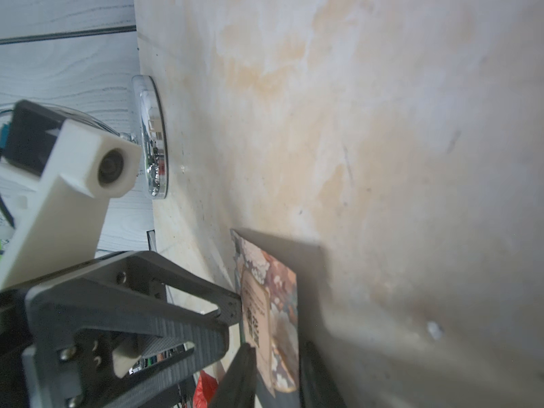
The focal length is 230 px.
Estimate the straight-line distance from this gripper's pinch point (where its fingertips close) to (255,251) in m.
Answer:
0.04

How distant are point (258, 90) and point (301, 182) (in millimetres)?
45

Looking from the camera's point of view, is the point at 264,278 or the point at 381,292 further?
the point at 264,278

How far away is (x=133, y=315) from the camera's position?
0.324 ft

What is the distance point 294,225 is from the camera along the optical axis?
0.300 ft

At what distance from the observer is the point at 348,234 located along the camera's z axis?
0.07 m

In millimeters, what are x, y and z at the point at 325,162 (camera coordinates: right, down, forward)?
(18, -12, 74)

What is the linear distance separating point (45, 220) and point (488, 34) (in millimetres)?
161

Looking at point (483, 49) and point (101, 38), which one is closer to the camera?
point (483, 49)

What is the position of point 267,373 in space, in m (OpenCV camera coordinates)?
(-0.002, 0.082, 0.115)

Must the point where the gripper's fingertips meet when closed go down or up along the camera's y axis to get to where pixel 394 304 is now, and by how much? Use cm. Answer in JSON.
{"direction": "up", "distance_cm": 3.0}

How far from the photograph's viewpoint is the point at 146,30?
0.27 m

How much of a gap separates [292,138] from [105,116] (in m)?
0.41

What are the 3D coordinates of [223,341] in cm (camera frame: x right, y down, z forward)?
(-2.3, 6.1, 10.6)

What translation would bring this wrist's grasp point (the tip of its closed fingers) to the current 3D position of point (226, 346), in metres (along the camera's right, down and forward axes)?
(-0.025, 0.008, 0.015)

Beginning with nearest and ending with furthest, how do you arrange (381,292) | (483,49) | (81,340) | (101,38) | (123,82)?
(483,49), (381,292), (81,340), (101,38), (123,82)

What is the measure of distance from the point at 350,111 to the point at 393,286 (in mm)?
46

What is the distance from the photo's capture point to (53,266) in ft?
0.39

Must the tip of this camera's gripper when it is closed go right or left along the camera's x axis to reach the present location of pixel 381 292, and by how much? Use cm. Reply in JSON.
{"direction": "right", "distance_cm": 2.8}

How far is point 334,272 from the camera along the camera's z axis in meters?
0.08

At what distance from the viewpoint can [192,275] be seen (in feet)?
0.46

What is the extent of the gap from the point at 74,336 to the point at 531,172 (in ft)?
0.49

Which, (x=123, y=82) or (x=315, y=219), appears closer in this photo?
(x=315, y=219)

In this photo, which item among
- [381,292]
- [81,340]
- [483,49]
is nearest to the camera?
[483,49]

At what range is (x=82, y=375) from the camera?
97mm

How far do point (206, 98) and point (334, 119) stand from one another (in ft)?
0.36

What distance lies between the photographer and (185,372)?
10.5cm
